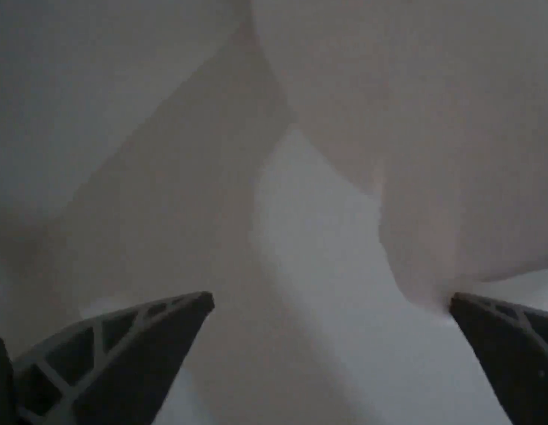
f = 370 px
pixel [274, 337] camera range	290 millimetres
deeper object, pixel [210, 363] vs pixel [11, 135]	Pixel [11, 135]
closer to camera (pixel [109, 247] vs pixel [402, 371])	Pixel [402, 371]
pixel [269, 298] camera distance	302 millimetres
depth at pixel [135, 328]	86 millimetres
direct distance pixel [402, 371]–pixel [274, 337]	104 millimetres
